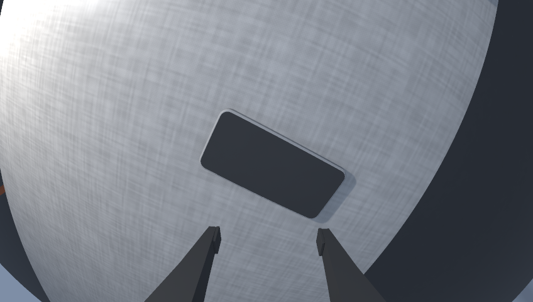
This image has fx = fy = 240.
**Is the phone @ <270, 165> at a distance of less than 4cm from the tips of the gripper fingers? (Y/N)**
N

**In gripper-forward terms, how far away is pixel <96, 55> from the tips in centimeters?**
10.4cm from the fingertips.

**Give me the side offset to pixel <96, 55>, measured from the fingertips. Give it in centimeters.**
From here, 19.6cm to the left.

